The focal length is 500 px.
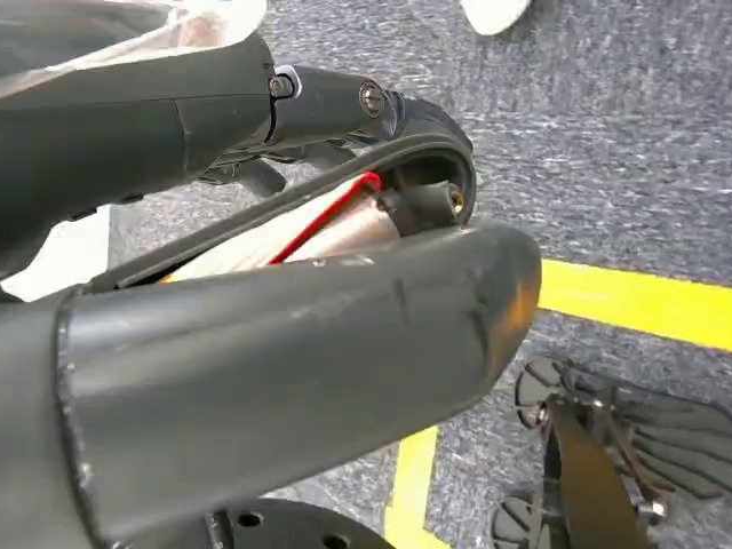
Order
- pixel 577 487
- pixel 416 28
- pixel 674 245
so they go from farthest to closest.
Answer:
1. pixel 416 28
2. pixel 674 245
3. pixel 577 487

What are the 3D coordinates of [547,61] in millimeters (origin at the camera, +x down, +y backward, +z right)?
(-254, -606, 214)

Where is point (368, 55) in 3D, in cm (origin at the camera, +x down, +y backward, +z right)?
(-34.2, -77.9, 0.3)

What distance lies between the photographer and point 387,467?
80.4 cm

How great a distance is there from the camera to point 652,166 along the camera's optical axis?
0.54 m

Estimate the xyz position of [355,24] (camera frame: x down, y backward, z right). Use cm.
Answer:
(-40.1, -79.8, -1.8)

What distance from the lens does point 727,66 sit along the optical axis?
495 mm

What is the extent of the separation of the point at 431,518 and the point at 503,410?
0.22m

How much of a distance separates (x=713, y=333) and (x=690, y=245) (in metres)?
0.09

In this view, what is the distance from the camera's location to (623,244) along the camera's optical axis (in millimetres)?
559

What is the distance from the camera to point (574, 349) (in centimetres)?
59.3

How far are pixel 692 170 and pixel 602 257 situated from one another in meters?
0.12

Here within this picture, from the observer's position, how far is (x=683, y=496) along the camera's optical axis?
0.53m

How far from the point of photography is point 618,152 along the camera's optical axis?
560mm

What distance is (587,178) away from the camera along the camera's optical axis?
58.1 cm

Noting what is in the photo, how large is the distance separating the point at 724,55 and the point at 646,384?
33.3cm

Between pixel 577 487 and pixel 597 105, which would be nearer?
pixel 577 487

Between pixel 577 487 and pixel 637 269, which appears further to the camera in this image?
pixel 637 269

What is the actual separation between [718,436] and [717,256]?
0.17m

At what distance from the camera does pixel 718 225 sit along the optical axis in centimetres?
50.4

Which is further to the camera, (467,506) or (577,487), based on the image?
(467,506)

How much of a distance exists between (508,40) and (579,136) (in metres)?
0.16

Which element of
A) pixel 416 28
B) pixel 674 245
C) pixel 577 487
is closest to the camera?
pixel 577 487
